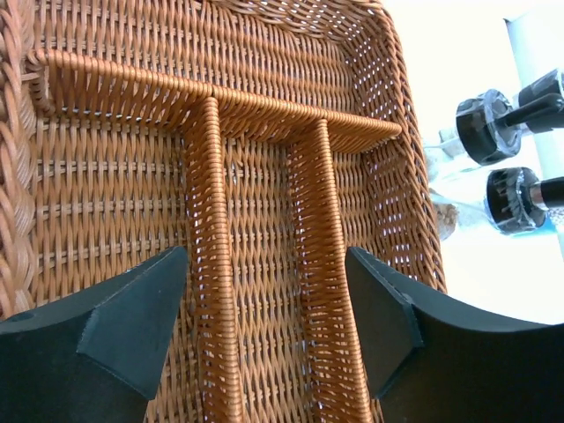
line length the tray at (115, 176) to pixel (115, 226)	3.2 centimeters.
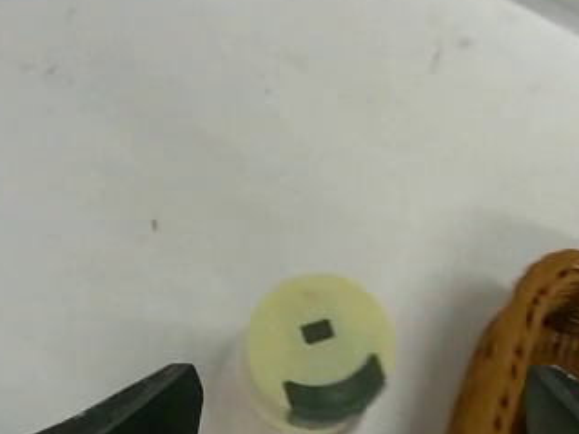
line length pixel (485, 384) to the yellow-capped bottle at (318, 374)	9.0 centimeters.
